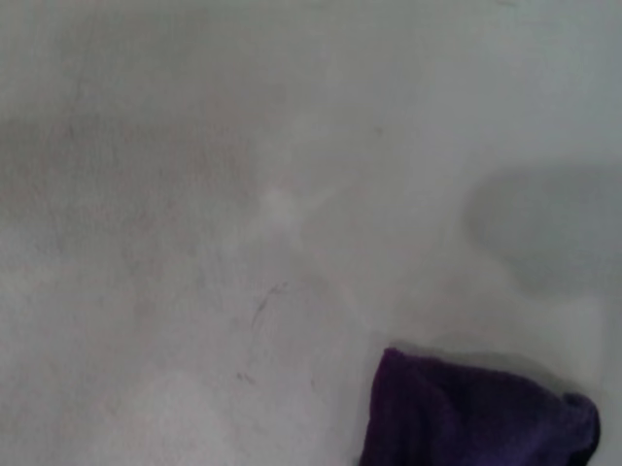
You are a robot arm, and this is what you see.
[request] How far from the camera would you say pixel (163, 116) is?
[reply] Around 10.5 inches.
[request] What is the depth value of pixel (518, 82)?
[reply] Around 10.7 inches.
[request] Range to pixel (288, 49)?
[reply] Around 10.7 inches.
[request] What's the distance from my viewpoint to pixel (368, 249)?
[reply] Around 10.0 inches.
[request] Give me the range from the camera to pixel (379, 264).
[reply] Around 10.0 inches.
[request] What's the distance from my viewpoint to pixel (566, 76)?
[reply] Around 10.7 inches.
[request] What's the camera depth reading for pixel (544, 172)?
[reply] Around 10.3 inches.
